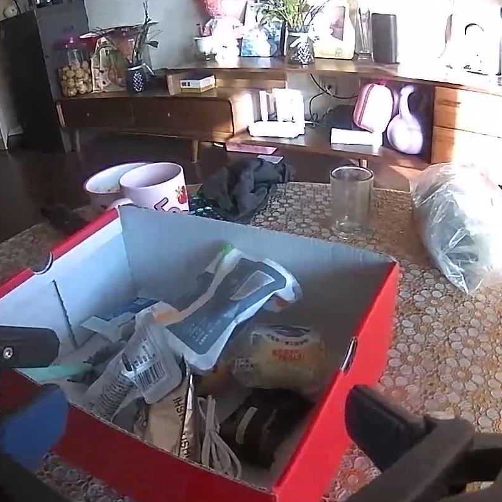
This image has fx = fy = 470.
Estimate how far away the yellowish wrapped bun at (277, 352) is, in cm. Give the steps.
Physical size ~ 4.8 cm
Endpoints: (270, 388), (283, 326)
Size in the image = sqrt((283 - 270)**2 + (388 - 326)**2) = 63 px
Depth = focal length * physical size / size in the image = 470 * 4.8 / 63 = 35.8 cm
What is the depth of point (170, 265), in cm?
46.2
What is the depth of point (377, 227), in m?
0.579
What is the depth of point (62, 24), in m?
2.299
